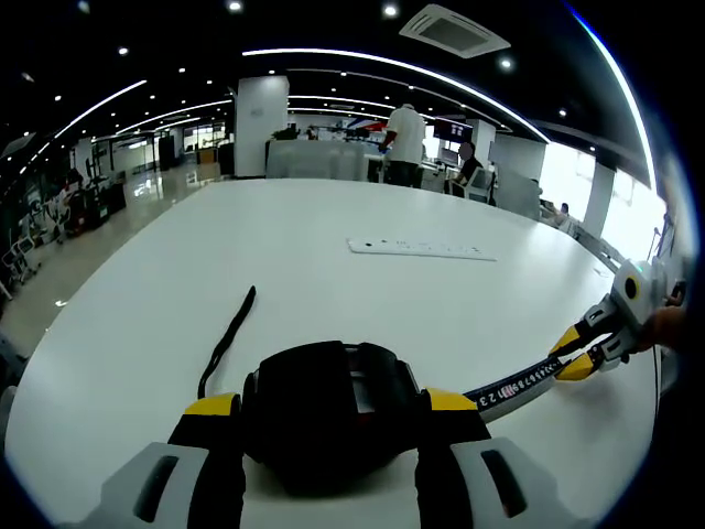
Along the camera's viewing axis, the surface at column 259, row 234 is 0.370 meters out.
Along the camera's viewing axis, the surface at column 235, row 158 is 4.187 meters out.
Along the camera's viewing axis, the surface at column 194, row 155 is 4.257 meters out.
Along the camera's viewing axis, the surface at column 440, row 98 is 3.998 meters out.
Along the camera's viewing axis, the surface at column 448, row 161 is 3.669 meters out.
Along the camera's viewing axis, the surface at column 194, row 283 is 0.244 meters out.
